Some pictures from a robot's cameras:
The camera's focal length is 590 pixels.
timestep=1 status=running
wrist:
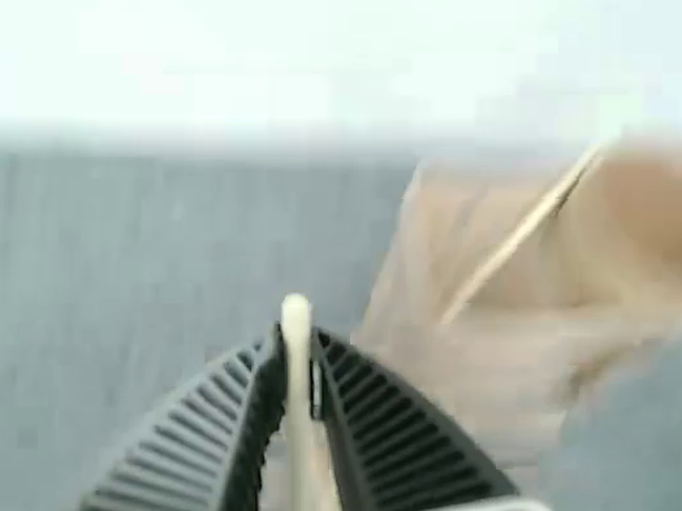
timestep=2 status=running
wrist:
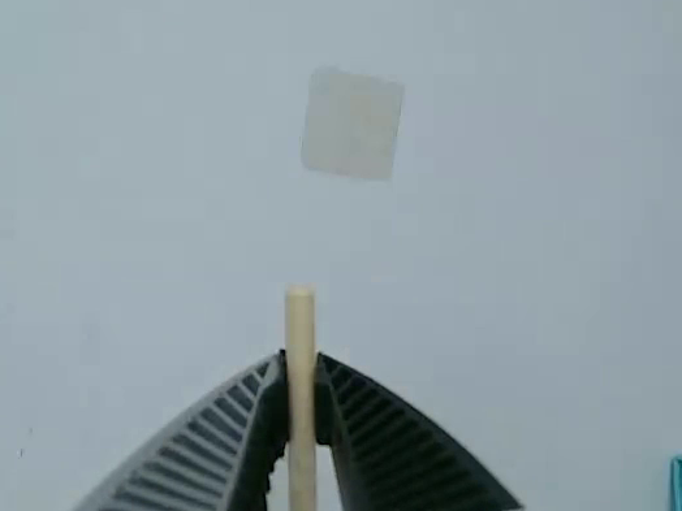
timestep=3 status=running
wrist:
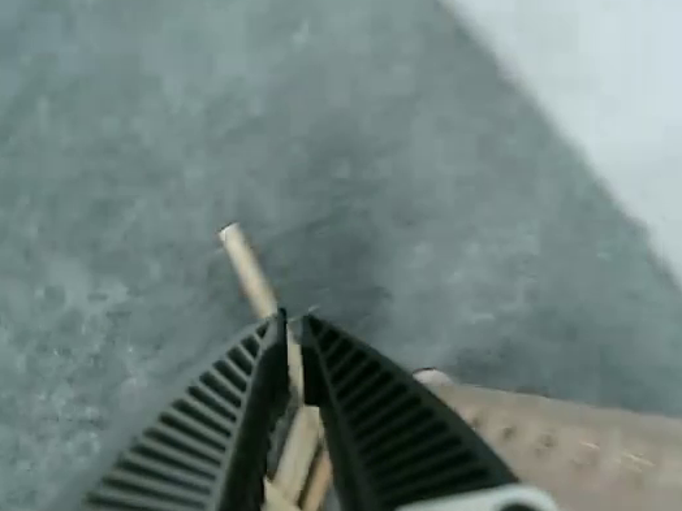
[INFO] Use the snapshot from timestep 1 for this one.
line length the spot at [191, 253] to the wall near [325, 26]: 18.3 cm
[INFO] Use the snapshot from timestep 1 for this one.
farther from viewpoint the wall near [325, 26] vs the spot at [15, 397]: The wall near [325, 26]
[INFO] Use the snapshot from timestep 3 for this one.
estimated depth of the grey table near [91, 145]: 22.1 cm
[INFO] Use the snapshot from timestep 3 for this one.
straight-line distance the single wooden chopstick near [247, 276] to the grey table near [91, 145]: 7.6 cm
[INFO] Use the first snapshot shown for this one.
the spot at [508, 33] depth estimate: 42.2 cm
